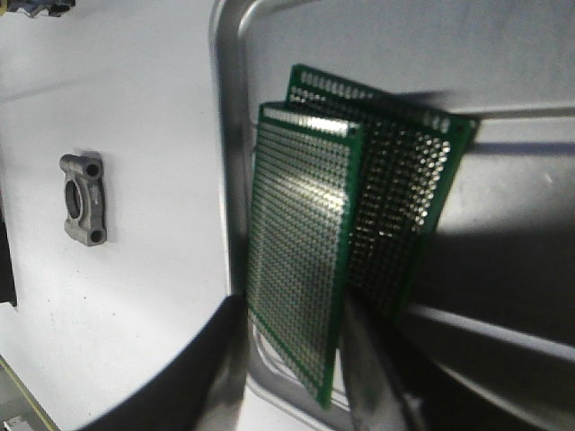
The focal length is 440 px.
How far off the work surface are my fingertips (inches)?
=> 1.2 in.
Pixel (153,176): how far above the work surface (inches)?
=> 0.0 in.
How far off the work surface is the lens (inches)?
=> 4.3 in.
